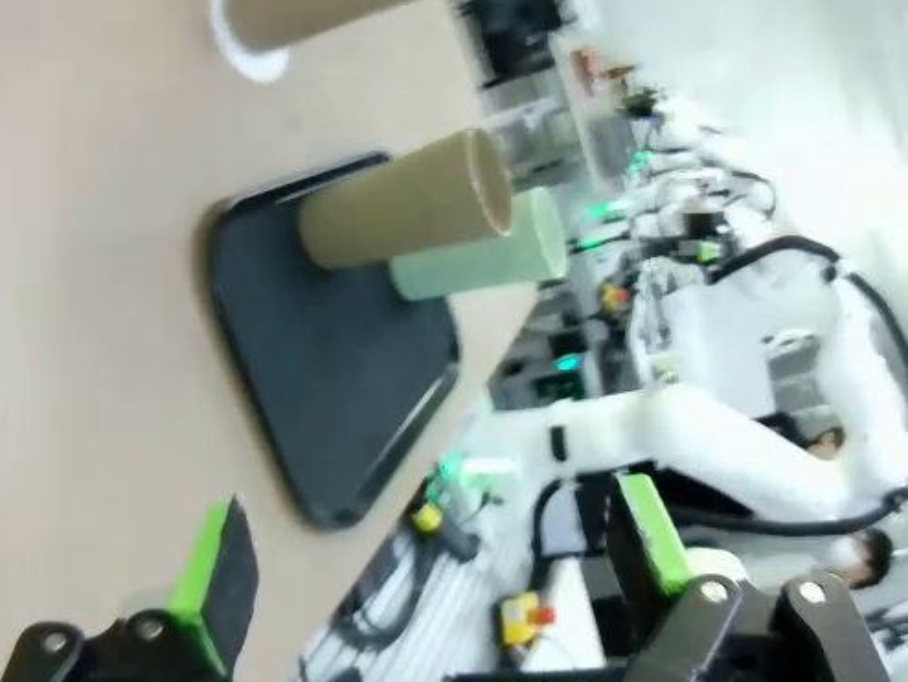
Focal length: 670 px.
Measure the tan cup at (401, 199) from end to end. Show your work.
Actual size ~ 17.2 cm
Edge pixels: (299, 221), (508, 178)
Size in pixels = sqrt((508 - 299)**2 + (221 - 178)**2) = 213 px
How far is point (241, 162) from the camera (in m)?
0.493
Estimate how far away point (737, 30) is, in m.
4.385
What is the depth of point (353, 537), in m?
0.507
